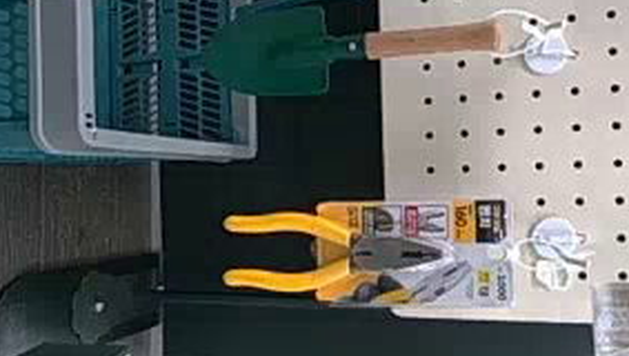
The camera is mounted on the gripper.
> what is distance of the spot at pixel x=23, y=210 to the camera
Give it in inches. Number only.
16.2
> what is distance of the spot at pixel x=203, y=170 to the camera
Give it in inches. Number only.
20.7
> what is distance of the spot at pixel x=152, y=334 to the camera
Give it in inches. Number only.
21.3
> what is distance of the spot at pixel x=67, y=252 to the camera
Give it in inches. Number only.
17.6
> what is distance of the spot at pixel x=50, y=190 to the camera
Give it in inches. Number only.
17.0
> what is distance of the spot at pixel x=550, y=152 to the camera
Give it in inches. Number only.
14.5
